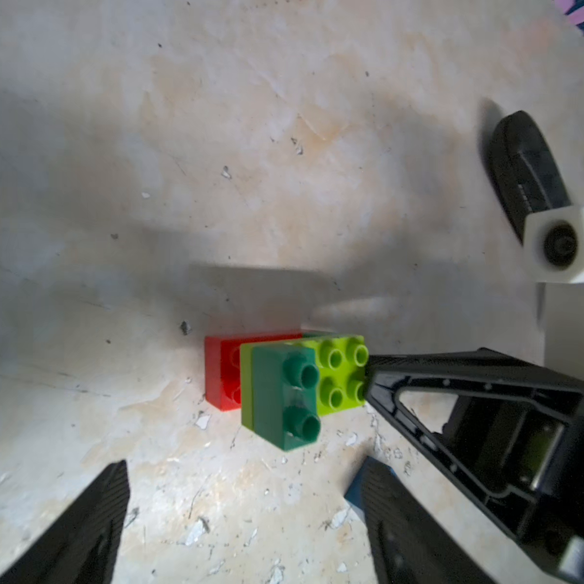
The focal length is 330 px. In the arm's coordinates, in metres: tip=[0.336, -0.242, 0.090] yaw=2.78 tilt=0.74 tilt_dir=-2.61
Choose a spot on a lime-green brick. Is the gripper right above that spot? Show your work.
Lime-green brick: at (339, 351)
Where the gripper would land: (176, 415)
Offset right in the image ≈ 0.056 m
Offset up in the image ≈ 0.030 m
Image right, in the arm's axes = (cos(yaw), sin(yaw)) = (cos(2.78), sin(2.78)) = (-0.935, 0.354)
Image up, in the arm's axes = (-sin(yaw), cos(yaw)) = (-0.354, -0.935)
Move = offset right * image right + offset up * image up = 0.056 * (-0.935, 0.354) + 0.030 * (-0.354, -0.935) = (-0.063, -0.008) m
Target = tip + move = (0.336, -0.242) + (-0.063, -0.008) = (0.273, -0.250) m
Distance to move = sqrt((-0.063)^2 + (-0.008)^2) = 0.064 m
Lined up (within 0.02 m)? 0.064 >= 0.02, so no
